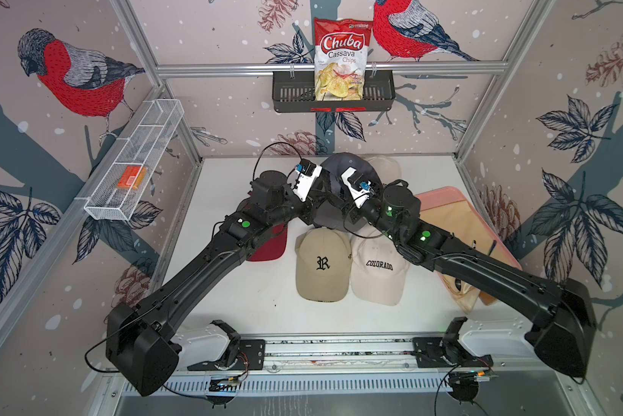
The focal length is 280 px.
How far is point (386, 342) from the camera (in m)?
0.78
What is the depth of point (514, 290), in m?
0.45
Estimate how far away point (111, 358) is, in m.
0.42
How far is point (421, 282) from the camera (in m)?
0.87
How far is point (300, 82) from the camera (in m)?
0.95
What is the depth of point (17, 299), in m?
0.49
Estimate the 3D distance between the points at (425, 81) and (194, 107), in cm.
89.4
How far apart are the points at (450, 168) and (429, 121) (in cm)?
22.7
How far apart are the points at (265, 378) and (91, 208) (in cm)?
59.9
